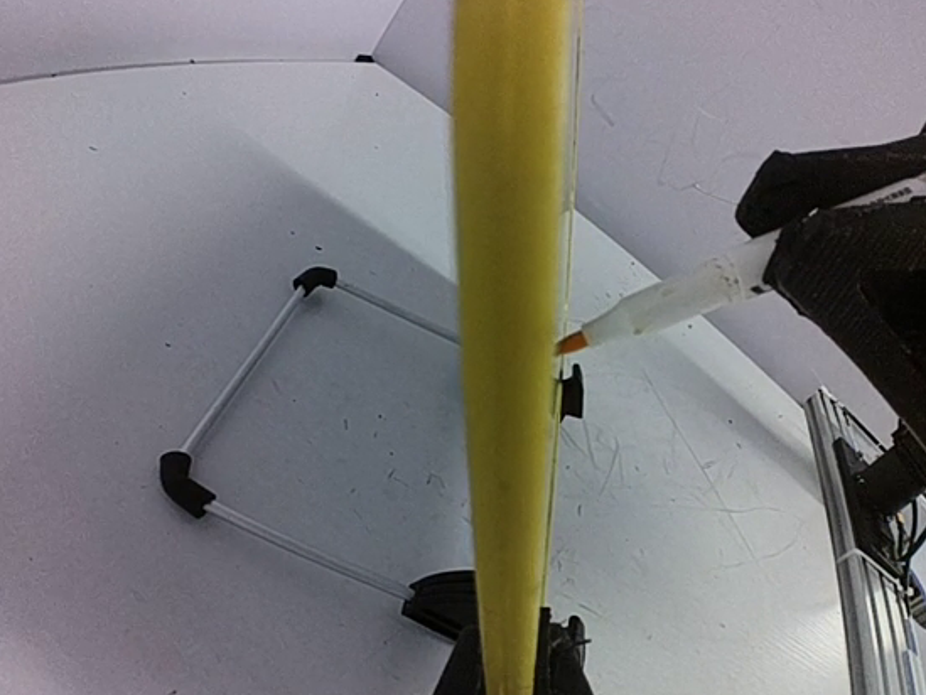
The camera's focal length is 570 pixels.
[request] Measuring x from the photo's centre, increasing to the right, is the marker at (721,279)'s horizontal error positive or negative?
[reply] positive
[request] Listing the marker at (721,279) and the yellow strip at (515,46) by position from left to right, someone accidentally reversed the order. Which ended up first, the yellow strip at (515,46) or the marker at (721,279)?
[reply] the marker
[request] Suppose the yellow strip at (515,46) were placed in the marker at (721,279)'s spot. Would it appear smaller in the camera image than it does now?
[reply] yes
[request] In a camera coordinate system whose z axis points into the scene, would the marker at (721,279) sit at a higher z than the yellow strip at (515,46)?
[reply] yes
